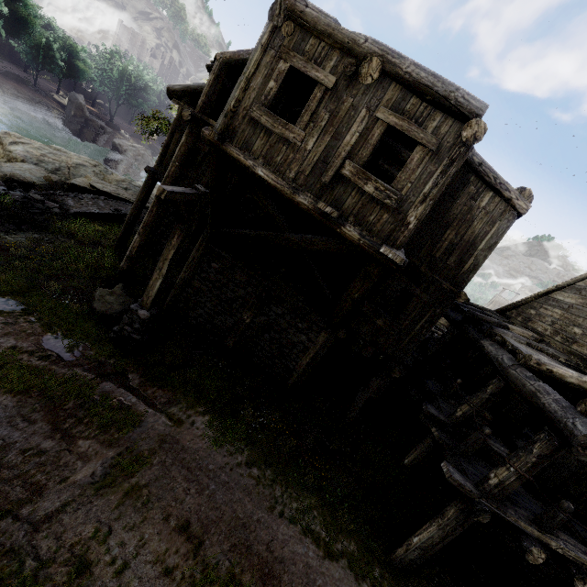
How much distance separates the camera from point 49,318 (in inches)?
290

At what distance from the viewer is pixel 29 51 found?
39281mm

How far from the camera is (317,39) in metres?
5.79

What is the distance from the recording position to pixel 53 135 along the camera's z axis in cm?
3616

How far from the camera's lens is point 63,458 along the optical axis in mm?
4965

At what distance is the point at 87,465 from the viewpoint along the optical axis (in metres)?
5.04

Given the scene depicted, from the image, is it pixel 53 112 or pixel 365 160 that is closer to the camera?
pixel 365 160

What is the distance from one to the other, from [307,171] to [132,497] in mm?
6869

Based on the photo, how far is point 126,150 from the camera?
144 feet

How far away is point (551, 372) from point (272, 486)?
24.1 feet

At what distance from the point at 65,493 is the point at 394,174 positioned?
50.5 feet

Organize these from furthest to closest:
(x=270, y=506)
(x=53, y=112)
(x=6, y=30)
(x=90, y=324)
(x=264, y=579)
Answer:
(x=53, y=112)
(x=6, y=30)
(x=90, y=324)
(x=270, y=506)
(x=264, y=579)

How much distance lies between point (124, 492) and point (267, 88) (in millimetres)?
8077

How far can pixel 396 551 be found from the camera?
6.54 metres

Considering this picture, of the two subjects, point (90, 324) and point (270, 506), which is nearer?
point (270, 506)

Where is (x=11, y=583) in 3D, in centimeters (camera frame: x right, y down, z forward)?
(-342, 352, 356)

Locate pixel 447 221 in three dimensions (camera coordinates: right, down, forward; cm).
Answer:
(410, -192, 783)

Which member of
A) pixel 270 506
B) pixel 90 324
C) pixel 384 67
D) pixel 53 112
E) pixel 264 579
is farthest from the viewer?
pixel 53 112

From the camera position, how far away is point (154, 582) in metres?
4.20

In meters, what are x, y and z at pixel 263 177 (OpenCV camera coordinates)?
(-0.65, -2.54, 6.42)

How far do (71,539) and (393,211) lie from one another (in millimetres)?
7544

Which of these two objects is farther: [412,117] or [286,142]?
[286,142]

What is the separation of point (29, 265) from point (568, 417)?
575 inches
